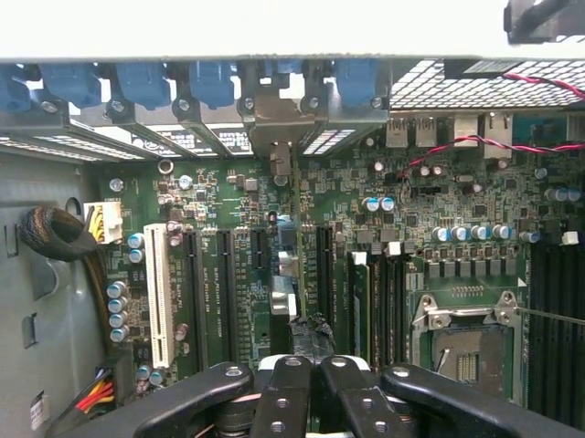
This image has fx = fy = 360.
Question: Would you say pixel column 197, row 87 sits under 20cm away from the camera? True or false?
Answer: True.

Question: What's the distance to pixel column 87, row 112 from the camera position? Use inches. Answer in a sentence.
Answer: Pixel column 87, row 112 appears at a camera distance of 4.4in.

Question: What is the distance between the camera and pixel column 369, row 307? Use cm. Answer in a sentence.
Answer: Pixel column 369, row 307 has a depth from the camera of 21.2cm.

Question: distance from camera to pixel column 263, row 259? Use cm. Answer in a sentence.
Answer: Pixel column 263, row 259 lies at roughly 22.4cm from the camera.

